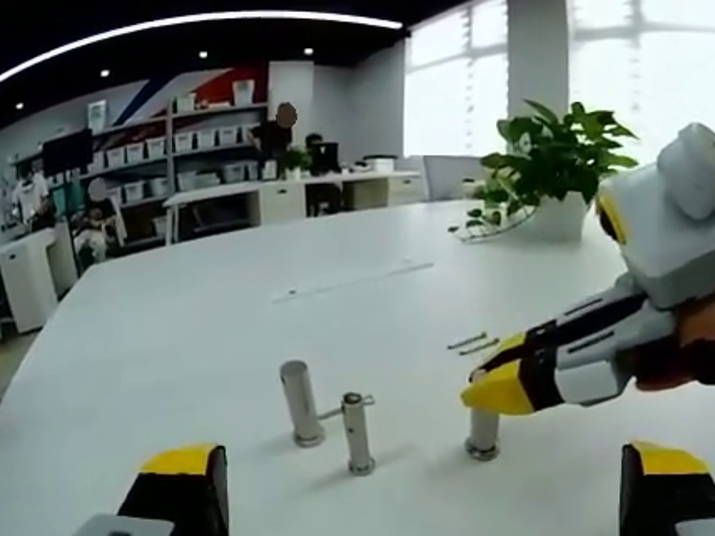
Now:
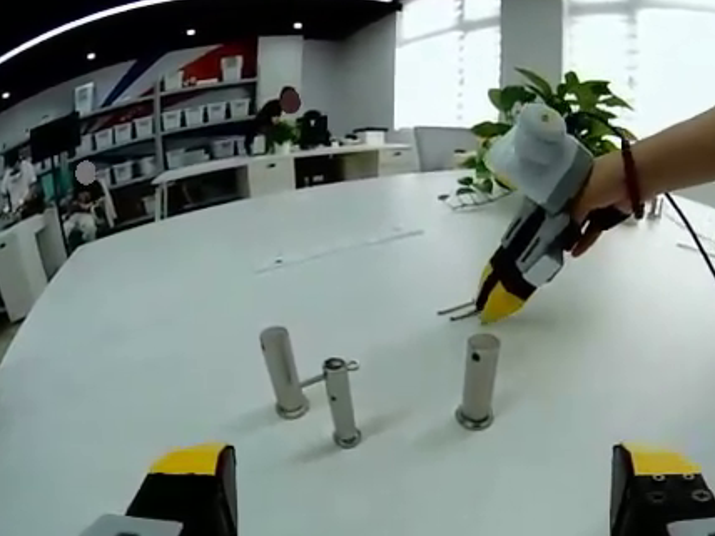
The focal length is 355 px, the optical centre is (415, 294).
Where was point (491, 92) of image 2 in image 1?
[500, 123]
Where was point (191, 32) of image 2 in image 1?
[203, 54]
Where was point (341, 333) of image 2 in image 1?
[357, 367]
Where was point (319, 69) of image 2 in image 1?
[330, 95]
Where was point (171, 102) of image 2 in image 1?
[183, 124]
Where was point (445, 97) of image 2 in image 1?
[453, 125]
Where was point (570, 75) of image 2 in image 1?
[576, 106]
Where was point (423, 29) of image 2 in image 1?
[431, 56]
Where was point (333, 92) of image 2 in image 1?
[343, 119]
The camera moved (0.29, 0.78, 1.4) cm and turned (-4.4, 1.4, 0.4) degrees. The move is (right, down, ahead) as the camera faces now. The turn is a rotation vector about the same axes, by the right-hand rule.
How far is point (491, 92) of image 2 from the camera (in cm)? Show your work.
Same point in image 1: (500, 123)
Lens distortion: too large to triangulate
Depth by eye ≈ 80.9 cm
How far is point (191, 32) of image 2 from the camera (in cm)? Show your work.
Same point in image 1: (203, 54)
Lens distortion: too large to triangulate
Depth by eye ≈ 326.0 cm
